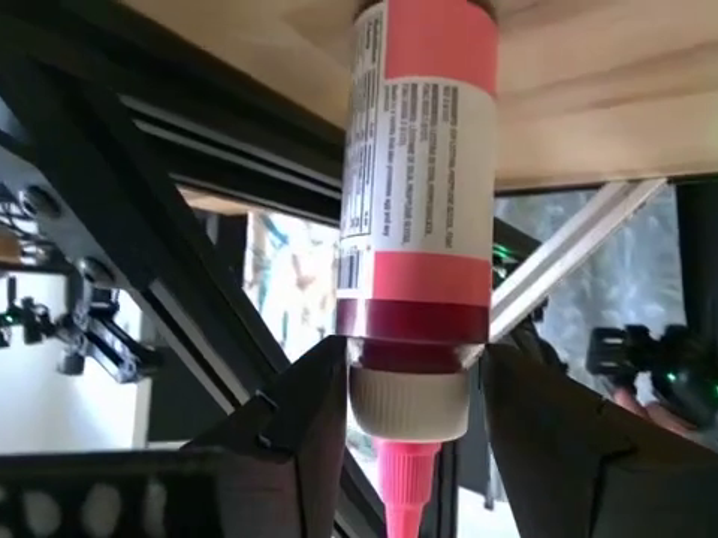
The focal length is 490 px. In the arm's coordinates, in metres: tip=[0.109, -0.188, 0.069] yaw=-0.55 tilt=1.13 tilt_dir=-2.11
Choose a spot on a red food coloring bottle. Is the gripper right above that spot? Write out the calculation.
Red food coloring bottle: at (425, 165)
Spot straight below the gripper: (420, 357)
Error right in the image ≈ 0.001 m
Error up in the image ≈ 0.011 m
Image right, in the arm's axes = (cos(yaw), sin(yaw)) = (cos(-0.55), sin(-0.55)) = (0.853, -0.523)
Image up, in the arm's axes = (-sin(yaw), cos(yaw)) = (0.523, 0.853)
Move = error right × image right + error up × image up = 0.001 × (0.853, -0.523) + 0.011 × (0.523, 0.853) = (0.007, 0.009) m
Goal = tip + move = (0.109, -0.188) + (0.007, 0.009) = (0.116, -0.179) m
Length of the move = √(0.007² + 0.009²) = 0.011 m
Lined up (within 0.02 m)? 0.011 < 0.02, so yes
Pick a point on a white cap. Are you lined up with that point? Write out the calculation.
White cap: at (407, 402)
Spot straight below the gripper: (420, 357)
Error right in the image ≈ -0.004 m
Error up in the image ≈ 0.010 m (measured in the arm's xy plane; from this camera angle, the point appears below the landing spot)
Image right, in the arm's axes = (cos(yaw), sin(yaw)) = (cos(-0.55), sin(-0.55)) = (0.853, -0.523)
Image up, in the arm's axes = (-sin(yaw), cos(yaw)) = (0.523, 0.853)
Move = error right × image right + error up × image up = -0.004 × (0.853, -0.523) + 0.010 × (0.523, 0.853) = (0.002, 0.011) m
Goal = tip + move = (0.109, -0.188) + (0.002, 0.011) = (0.111, -0.177) m
Length of the move = √(0.002² + 0.011²) = 0.011 m
Lined up (within 0.02 m)? 0.011 < 0.02, so yes
